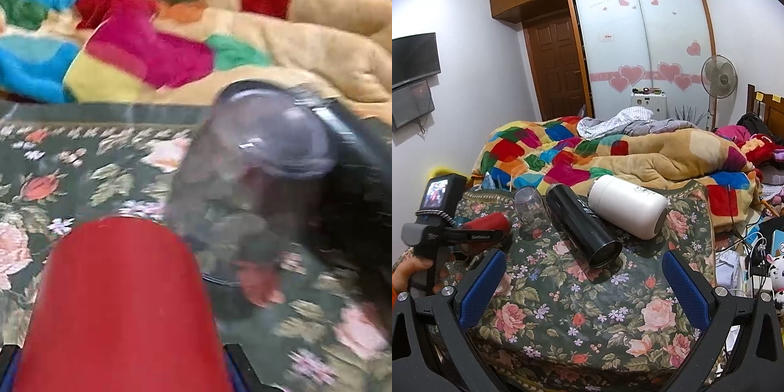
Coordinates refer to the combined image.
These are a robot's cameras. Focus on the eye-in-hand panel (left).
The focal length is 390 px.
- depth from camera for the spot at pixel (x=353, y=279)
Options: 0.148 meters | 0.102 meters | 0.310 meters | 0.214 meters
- 0.214 meters
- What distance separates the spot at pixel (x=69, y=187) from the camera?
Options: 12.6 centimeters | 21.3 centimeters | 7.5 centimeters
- 21.3 centimeters
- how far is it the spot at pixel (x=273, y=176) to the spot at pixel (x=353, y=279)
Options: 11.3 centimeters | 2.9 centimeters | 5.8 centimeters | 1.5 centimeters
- 11.3 centimeters
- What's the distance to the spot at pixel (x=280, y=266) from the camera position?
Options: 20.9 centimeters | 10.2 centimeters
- 20.9 centimeters
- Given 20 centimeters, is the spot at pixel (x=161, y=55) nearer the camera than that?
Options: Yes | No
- No
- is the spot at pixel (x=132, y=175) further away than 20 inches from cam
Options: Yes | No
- No
